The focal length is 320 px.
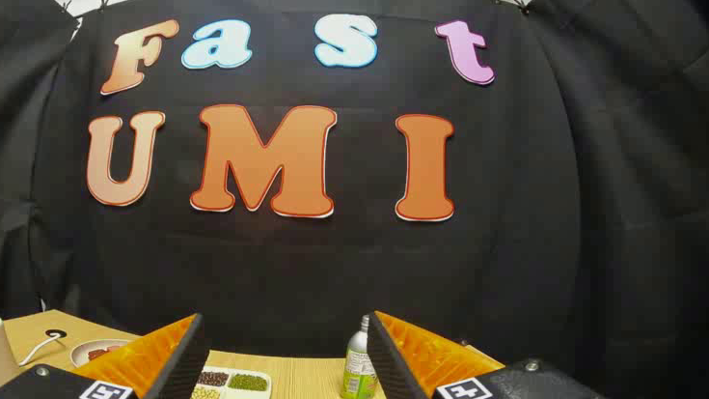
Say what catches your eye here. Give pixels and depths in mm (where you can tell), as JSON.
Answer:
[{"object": "small green bottle", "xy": [356, 365], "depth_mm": 435}, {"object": "divided white dish", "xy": [233, 388], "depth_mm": 421}, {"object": "white cord", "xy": [35, 351]}]

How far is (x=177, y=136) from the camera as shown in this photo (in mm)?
783

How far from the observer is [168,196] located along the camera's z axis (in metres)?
0.76

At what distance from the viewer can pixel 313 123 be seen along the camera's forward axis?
2.598ft

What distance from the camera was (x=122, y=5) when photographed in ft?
2.86

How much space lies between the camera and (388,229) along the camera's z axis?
2.546 feet

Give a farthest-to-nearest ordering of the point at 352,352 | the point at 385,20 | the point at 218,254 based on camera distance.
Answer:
the point at 385,20, the point at 218,254, the point at 352,352

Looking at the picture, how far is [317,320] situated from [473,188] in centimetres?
55.1

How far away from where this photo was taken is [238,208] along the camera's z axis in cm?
76.6

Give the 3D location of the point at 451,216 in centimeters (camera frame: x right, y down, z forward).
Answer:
(25.3, 5.2, 79.0)

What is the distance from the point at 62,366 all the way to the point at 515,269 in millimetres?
1089

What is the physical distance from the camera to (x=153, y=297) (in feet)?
2.42

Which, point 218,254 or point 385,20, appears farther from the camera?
point 385,20

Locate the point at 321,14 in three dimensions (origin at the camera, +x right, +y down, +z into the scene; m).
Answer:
(-0.075, -0.683, 0.855)

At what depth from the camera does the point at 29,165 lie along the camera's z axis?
0.72 metres

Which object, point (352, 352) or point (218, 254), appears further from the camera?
point (218, 254)

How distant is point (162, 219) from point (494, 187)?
916 millimetres

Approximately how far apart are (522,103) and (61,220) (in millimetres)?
1602
